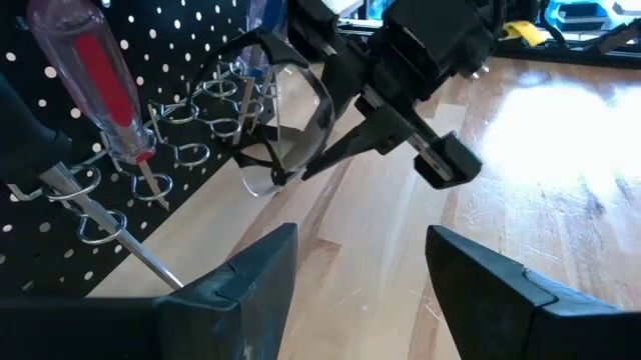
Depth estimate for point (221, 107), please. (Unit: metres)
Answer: Point (221, 107) sits about 0.31 m away.
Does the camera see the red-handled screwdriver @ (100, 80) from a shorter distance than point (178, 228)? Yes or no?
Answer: yes
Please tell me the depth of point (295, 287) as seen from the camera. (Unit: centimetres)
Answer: Close to 26 cm.
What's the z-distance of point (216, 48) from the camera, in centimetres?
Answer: 31 cm from the camera.
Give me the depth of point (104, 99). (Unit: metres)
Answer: Roughly 0.14 m from the viewpoint.
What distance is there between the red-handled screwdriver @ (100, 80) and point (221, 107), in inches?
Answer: Around 7 in, point to point.
